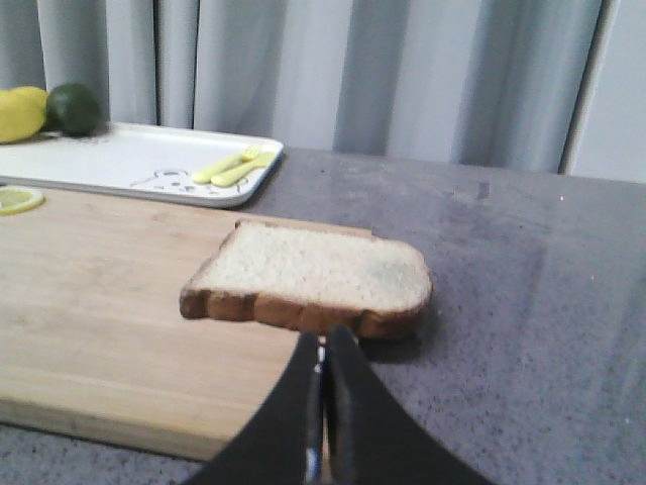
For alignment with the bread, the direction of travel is left.
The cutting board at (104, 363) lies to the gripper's left.
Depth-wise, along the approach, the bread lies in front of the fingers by 16.7 cm.
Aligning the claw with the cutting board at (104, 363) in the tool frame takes 10.6 cm left and 7.1 cm down.
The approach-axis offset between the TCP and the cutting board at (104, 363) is 10.1 cm.
